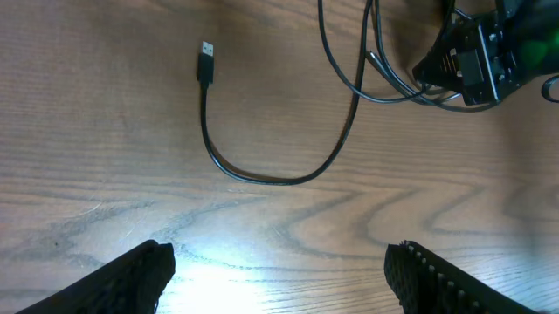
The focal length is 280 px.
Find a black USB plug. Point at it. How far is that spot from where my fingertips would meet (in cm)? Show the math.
Where the fingertips would meet: pixel (279, 257), depth ~ 9.5 cm
Black USB plug: pixel (206, 53), depth ~ 27.8 cm
Forward = object depth - fingertip depth = 27.8 - 9.5 = 18.3 cm
Right of the fingertips ~ -7.3 cm
Down from the fingertips ~ -13.6 cm
Total distance = sqrt(forward**2 + right**2 + down**2) = sqrt(18.3**2 + (-7.3)**2 + (-13.6)**2) = 23.9 cm
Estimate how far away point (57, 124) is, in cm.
24.0
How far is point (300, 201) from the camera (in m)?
0.306
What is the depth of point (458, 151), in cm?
37.4
